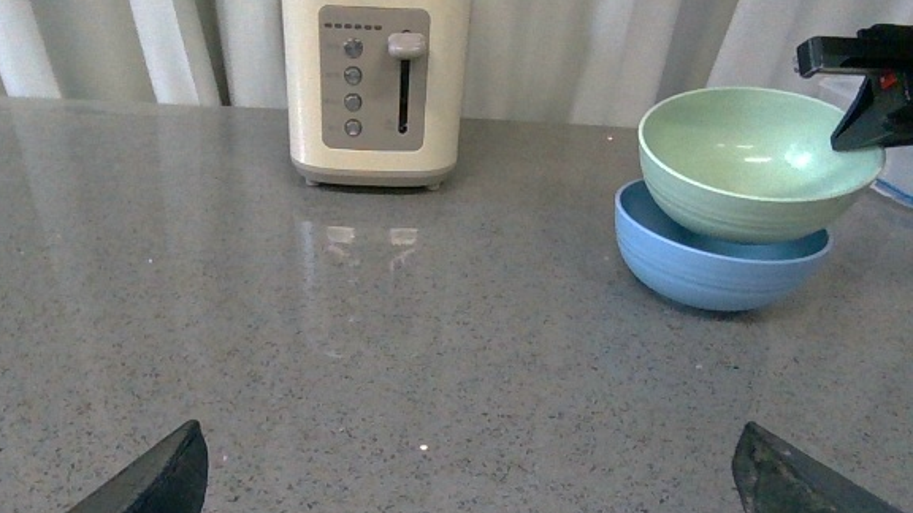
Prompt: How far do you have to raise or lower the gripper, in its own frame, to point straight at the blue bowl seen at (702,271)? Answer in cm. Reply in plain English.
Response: In the tool frame, the vertical correction needed to align with the blue bowl seen at (702,271) is 11 centimetres down.

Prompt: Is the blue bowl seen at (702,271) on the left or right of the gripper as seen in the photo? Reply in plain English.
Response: To center on the blue bowl seen at (702,271), the arm must translate right.

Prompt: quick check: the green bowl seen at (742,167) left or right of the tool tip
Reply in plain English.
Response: To center on the green bowl seen at (742,167), the arm must translate right.

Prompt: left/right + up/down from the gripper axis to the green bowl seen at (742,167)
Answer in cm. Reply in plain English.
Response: The sideways and vertical offset from the gripper's axis to the green bowl seen at (742,167) is 24 centimetres to the right and 7 centimetres down.

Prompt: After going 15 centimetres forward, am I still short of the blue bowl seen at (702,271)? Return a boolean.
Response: True

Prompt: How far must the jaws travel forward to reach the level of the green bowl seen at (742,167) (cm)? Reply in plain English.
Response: Counting only the direction the gripper points, the green bowl seen at (742,167) is ahead of the jaw tips by 37 centimetres.

